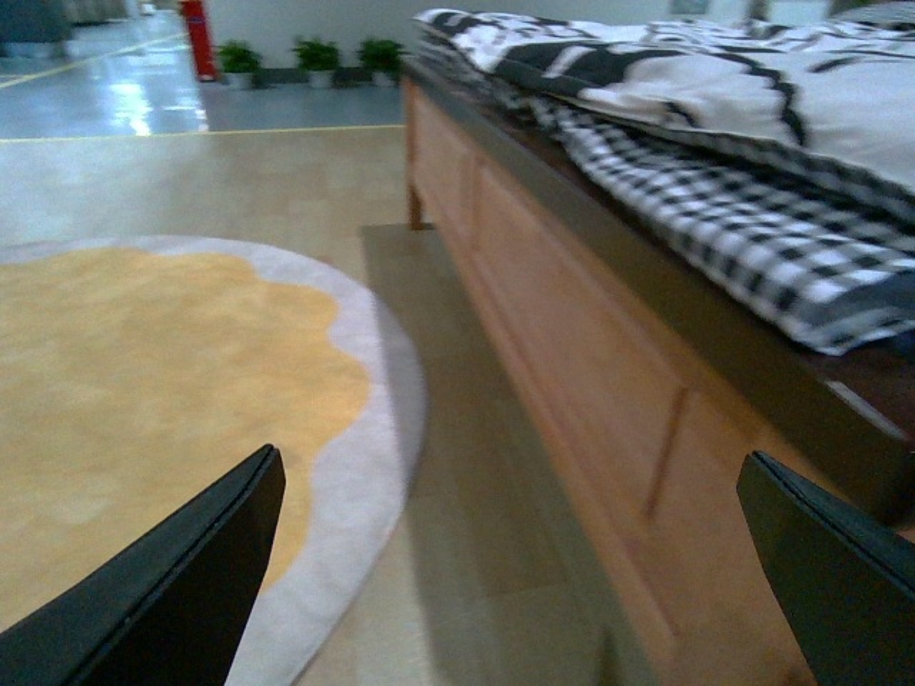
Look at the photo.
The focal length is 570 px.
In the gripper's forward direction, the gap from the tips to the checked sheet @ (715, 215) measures 21.7 cm.
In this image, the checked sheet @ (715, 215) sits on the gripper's right.
